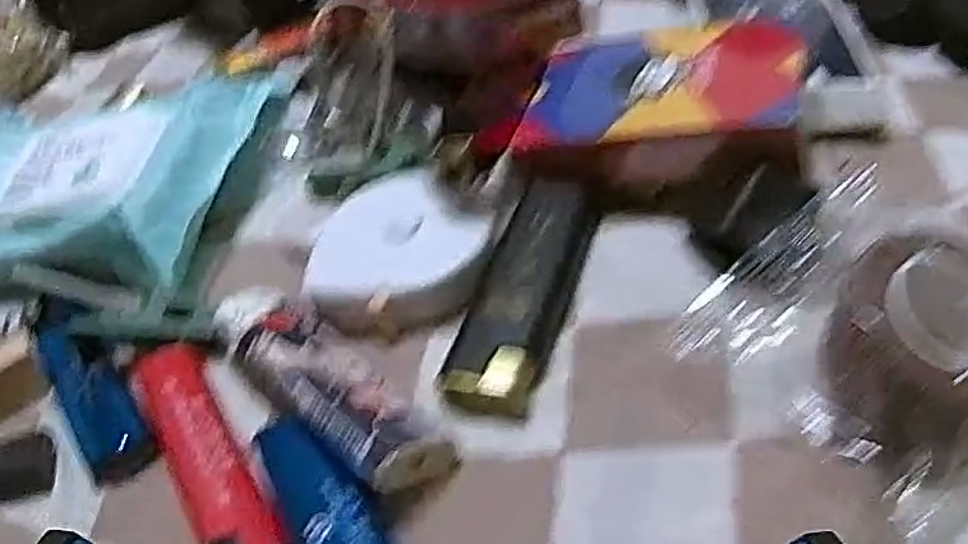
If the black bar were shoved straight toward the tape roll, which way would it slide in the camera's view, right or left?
right

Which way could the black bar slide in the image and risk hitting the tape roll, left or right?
right

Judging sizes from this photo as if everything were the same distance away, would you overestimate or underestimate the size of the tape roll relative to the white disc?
overestimate

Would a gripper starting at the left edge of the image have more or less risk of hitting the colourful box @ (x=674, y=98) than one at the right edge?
less

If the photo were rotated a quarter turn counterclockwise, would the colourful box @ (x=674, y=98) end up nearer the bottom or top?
top

